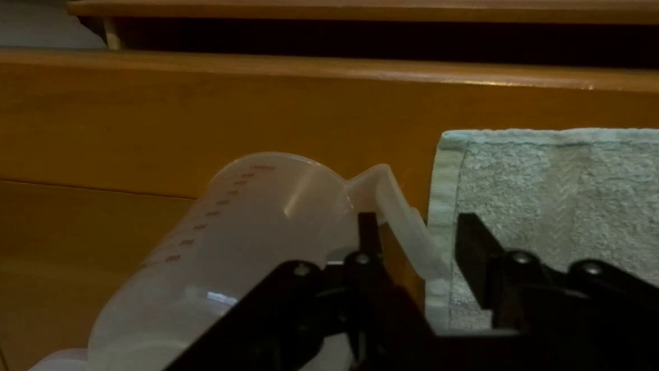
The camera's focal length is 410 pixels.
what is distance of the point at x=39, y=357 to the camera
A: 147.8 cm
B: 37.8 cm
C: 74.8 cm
B
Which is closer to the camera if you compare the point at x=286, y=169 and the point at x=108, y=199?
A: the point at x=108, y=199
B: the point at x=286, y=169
B
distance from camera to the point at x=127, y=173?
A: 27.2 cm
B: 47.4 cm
A
